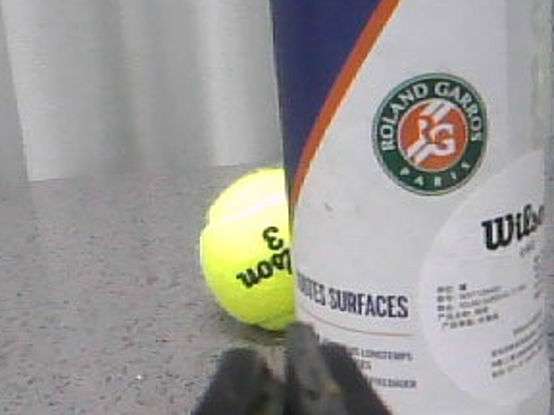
Q1. The spot at (x=366, y=122) — depth?
A1. 23.1 cm

Q2. The tennis can near (x=414, y=120) — depth?
A2. 22.9 cm

Q3. The spot at (x=22, y=287) — depth?
A3. 48.3 cm

Q4. The spot at (x=352, y=6) — depth?
A4. 22.4 cm

